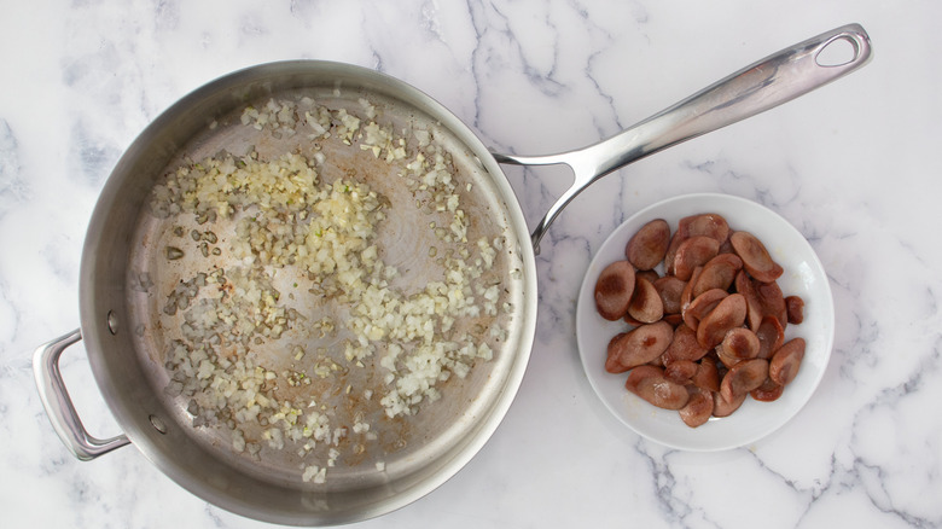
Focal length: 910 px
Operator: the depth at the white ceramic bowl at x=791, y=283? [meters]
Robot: 0.579 meters.
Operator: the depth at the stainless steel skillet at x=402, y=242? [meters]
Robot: 0.574 meters.
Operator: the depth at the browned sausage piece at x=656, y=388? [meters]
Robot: 0.566 meters.
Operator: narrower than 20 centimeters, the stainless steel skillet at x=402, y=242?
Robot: Nope.
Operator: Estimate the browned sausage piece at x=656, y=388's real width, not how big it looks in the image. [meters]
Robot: 0.021 meters.
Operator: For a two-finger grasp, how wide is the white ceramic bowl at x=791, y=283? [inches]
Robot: 6.4 inches.
